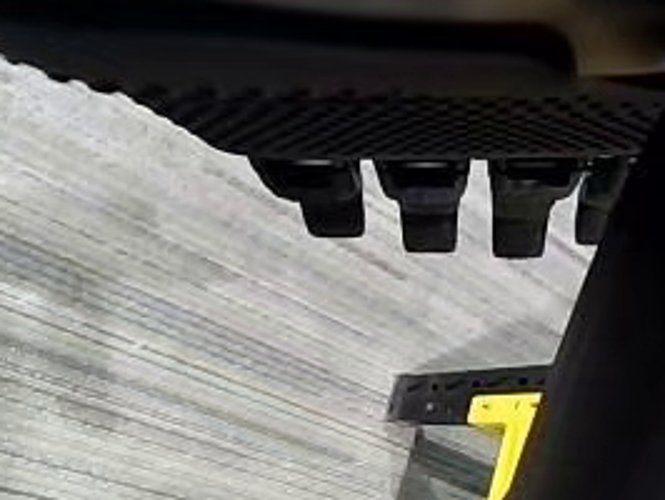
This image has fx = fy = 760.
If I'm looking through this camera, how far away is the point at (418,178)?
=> Approximately 0.133 meters
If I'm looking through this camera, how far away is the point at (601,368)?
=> Approximately 0.063 meters
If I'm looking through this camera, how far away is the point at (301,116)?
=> Approximately 0.084 meters
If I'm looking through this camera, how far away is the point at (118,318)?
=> Approximately 0.602 meters
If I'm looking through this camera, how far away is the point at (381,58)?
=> Approximately 0.063 meters
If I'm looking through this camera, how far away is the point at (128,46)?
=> Approximately 0.066 meters
